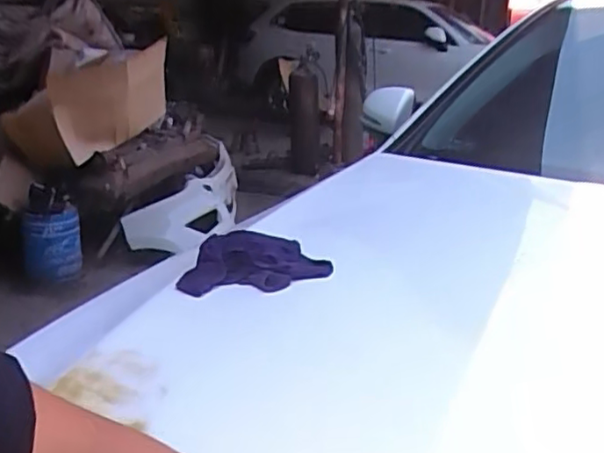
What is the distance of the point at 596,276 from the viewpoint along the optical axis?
3.854ft

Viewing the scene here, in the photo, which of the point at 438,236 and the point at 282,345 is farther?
the point at 282,345

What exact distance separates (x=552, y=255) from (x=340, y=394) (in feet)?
1.769

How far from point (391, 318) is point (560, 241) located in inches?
14.32

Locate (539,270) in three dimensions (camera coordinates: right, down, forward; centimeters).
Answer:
(45.0, 8.4, 121.9)

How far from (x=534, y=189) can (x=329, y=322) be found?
0.487m

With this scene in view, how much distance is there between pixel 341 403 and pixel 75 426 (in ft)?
3.852

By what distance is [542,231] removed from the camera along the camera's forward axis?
120.0 cm

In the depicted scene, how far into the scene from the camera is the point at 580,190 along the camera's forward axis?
116.5 centimetres

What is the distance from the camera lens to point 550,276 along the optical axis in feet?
3.984

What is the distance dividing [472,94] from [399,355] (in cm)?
80.1

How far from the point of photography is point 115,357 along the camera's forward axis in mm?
700

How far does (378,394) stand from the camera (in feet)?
4.585

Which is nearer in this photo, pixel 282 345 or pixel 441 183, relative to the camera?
pixel 441 183

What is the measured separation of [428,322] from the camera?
1334mm

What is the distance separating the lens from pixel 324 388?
4.656ft

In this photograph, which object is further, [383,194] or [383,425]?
[383,425]

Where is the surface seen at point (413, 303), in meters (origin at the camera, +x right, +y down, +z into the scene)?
(0.232, 0.160, 1.324)

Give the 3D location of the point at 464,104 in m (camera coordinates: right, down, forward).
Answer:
(0.450, -0.336, 1.768)

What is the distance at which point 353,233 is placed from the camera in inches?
48.41

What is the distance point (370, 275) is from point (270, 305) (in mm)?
223
